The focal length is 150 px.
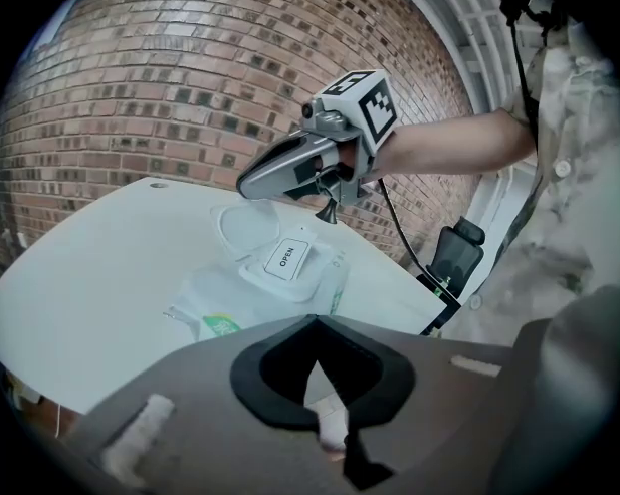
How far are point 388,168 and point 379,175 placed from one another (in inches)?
0.66

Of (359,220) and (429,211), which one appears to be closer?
(359,220)

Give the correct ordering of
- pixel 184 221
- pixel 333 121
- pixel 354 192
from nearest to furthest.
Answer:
pixel 333 121
pixel 354 192
pixel 184 221

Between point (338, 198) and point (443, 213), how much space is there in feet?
5.99

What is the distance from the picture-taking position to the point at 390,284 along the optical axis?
308 mm

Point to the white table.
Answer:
(91, 261)

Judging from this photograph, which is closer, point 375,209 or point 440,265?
point 375,209

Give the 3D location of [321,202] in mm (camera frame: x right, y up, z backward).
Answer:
(50, 207, -669)

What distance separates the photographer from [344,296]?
22.3cm

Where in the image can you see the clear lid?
(246, 229)

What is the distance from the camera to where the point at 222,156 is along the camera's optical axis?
1.358 ft

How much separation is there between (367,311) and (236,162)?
0.56m

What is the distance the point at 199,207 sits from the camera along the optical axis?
0.965 ft

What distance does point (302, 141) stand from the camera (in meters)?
0.14

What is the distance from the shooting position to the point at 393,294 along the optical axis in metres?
0.28

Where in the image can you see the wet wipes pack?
(232, 305)

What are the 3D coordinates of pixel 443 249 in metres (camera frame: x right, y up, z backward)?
(1.133, -0.027, -1.035)

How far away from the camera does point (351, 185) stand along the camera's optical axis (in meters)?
0.19

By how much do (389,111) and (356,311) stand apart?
0.26m

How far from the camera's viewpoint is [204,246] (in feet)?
0.65
